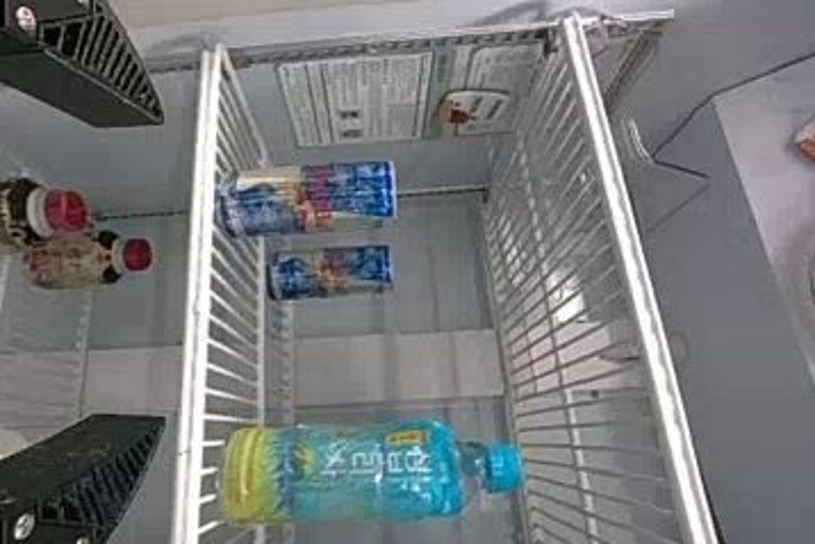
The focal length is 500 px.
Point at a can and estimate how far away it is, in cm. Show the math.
Location: (349, 269)
Opposite edges: (267, 276), (390, 269)
Size in pixels = sqrt((390 - 267)^2 + (276 - 269)^2) = 123 px
Actual size ≈ 12.7 cm
Depth = focal length * actual size / size in pixels = 500 * 12.7 / 123 = 51.6 cm
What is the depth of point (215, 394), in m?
0.358
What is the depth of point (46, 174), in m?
0.598
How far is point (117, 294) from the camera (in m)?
0.701
